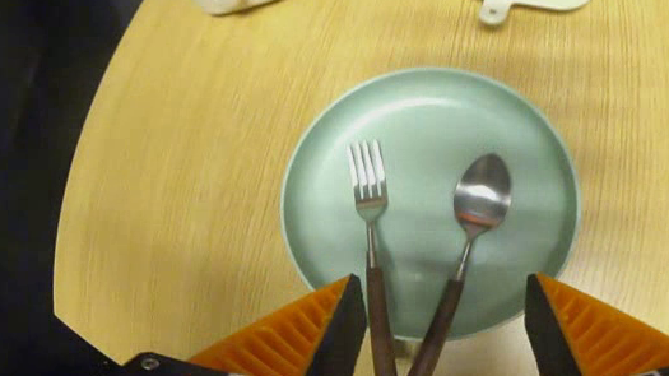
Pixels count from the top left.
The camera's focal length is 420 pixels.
Q1. How far back from the lens is the plate at <511, 148>? I need it in inches.
A1. 11.3 inches

Q2. How far back from the lens is the surface at <478, 3>? I need it in inches.
A2. 13.1 inches

Q3. How far back from the lens is the surface at <321, 185>? I need it in inches.
A3. 13.2 inches

Q4. How far back from the lens is the surface at <551, 309>? I need it in inches.
A4. 4.6 inches

Q5. How far back from the lens is the surface at <437, 253>? I need it in inches.
A5. 11.8 inches

Q6. How far back from the lens is the surface at <472, 298>? I need it in inches.
A6. 11.0 inches

Q7. Say the depth of the surface at <654, 362>. I need it in inches.
A7. 2.9 inches

Q8. Kindly provide the distance between the plate at <511, 148> and the surface at <551, 309>. I need it in inches.
A8. 7.8 inches

